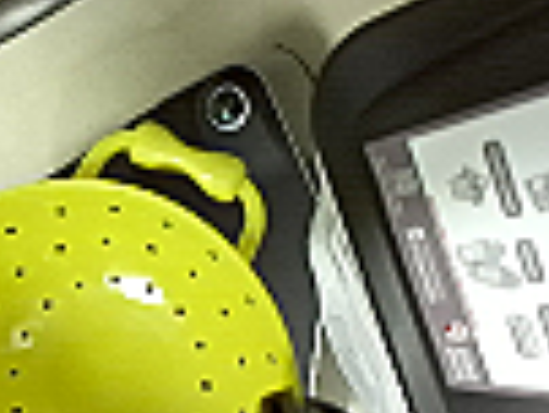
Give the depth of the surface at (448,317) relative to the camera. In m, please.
Around 0.163 metres.
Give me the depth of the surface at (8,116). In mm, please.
Its depth is about 834 millimetres.
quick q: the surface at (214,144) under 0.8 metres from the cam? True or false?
True
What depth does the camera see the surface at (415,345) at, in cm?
Maybe 17.2 centimetres.
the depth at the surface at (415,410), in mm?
I'd say 182 millimetres.
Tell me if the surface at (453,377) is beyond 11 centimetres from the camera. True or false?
True
